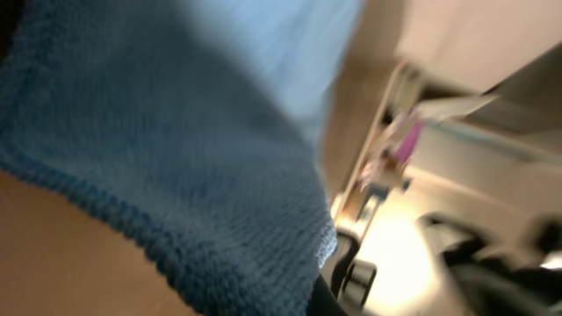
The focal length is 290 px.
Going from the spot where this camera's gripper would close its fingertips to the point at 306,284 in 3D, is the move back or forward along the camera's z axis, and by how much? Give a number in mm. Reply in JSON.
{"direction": "back", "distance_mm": 29}

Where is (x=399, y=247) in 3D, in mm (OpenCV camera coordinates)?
(1322, 997, 3199)

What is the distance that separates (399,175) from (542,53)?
3.638 feet

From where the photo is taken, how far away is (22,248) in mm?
93

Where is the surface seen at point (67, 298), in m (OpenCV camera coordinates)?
(-0.090, 0.058, 0.118)

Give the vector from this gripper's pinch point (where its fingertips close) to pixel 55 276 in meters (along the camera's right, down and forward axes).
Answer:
(-0.087, 0.012, 0.014)

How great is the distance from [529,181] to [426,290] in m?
1.521

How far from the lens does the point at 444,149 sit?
2.979m

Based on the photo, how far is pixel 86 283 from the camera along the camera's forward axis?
12.4 cm

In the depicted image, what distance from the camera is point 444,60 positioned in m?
1.050

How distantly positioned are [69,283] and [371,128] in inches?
45.03

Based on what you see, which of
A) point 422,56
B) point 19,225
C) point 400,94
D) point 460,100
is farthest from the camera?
point 460,100

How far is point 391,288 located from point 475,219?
1175 millimetres

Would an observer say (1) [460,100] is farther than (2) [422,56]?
Yes

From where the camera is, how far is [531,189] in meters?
2.721

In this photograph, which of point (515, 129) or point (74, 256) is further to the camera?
point (515, 129)

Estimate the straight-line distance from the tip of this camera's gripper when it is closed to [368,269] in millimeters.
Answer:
1954

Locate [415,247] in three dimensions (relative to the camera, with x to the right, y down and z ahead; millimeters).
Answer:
(1480, 984, 3152)

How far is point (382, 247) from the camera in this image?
3242 millimetres

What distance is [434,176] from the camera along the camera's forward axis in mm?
3063

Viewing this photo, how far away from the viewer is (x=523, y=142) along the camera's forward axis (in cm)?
200.7

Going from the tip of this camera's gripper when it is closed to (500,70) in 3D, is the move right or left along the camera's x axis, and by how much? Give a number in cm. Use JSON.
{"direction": "right", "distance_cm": 75.5}

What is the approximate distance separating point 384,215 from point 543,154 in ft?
5.242

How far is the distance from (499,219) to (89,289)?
11.824 feet

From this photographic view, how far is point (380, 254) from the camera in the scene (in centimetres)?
323.9

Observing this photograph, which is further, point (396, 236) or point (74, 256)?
point (396, 236)

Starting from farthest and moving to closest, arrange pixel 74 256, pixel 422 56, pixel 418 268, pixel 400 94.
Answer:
pixel 418 268, pixel 400 94, pixel 422 56, pixel 74 256
